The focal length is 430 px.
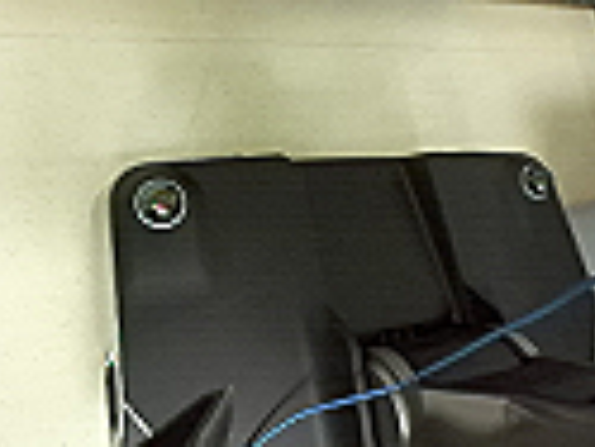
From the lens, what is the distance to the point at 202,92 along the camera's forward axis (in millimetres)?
804

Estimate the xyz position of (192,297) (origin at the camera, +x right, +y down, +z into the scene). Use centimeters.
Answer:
(-11.1, 7.8, 45.3)

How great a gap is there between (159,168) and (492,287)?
444 mm

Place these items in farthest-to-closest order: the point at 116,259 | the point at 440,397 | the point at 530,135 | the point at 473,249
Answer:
the point at 530,135, the point at 473,249, the point at 116,259, the point at 440,397

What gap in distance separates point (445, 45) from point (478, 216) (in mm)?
606

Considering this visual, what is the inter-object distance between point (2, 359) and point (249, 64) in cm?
65.4

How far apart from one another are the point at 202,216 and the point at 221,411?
14.89 inches

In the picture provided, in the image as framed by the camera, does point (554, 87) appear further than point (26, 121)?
Yes

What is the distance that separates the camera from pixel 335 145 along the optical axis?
88.4 cm

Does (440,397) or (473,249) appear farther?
(473,249)

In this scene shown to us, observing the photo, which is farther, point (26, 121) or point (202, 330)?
point (26, 121)

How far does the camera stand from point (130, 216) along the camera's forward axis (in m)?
0.45

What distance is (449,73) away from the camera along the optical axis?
102.1 centimetres

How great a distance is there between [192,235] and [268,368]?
0.535 ft

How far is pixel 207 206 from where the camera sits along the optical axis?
48.3cm

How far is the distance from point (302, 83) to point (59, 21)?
450 millimetres

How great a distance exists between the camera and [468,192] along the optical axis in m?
0.61

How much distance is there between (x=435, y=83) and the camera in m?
1.00

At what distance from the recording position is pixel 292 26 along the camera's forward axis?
2.955ft

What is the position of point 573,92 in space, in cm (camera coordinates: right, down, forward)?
(72.5, -34.5, 114.7)

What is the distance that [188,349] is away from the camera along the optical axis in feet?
1.43

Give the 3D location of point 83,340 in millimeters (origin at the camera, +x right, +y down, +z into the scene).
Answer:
(-329, 179, 656)

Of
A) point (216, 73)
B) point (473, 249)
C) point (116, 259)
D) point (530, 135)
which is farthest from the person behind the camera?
point (530, 135)
